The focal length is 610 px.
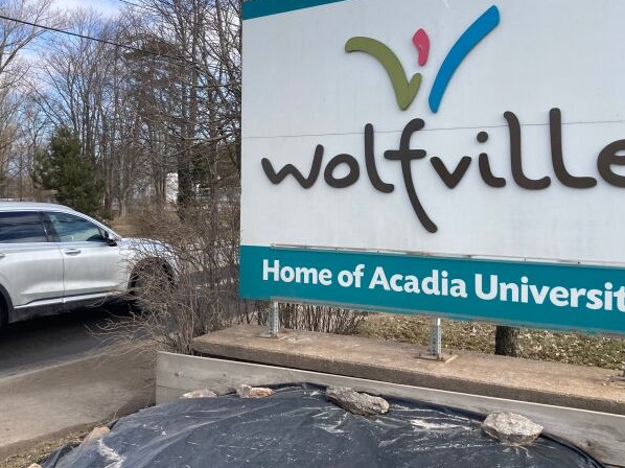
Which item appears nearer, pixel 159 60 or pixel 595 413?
pixel 595 413

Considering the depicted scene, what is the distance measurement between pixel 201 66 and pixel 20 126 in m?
39.5

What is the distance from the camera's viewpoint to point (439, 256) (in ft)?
12.1

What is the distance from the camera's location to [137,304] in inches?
212

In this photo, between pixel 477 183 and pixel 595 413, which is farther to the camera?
pixel 477 183

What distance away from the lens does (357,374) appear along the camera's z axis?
376cm

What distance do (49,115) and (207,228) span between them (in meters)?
45.1

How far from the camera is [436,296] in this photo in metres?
3.71

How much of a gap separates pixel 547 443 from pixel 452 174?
5.09 feet

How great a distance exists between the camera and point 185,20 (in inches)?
468

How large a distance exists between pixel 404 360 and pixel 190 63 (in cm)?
818

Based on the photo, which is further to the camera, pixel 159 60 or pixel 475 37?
pixel 159 60

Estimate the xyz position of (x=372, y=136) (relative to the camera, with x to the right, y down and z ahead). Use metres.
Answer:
(0.39, -0.63, 3.91)

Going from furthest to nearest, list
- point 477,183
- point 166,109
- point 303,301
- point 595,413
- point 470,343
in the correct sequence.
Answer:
1. point 166,109
2. point 470,343
3. point 303,301
4. point 477,183
5. point 595,413

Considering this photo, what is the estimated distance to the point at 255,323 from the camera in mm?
5401

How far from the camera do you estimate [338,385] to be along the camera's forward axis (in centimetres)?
375

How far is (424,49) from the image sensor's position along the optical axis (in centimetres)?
370

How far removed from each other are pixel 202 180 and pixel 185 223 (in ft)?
7.61

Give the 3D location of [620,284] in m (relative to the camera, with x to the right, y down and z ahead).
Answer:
(1.62, 0.27, 3.18)

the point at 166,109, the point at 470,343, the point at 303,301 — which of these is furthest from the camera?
the point at 166,109

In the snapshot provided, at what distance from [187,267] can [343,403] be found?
2269 millimetres

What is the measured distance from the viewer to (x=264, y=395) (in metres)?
3.67

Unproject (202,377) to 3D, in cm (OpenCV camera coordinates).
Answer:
(-77, 100, 430)
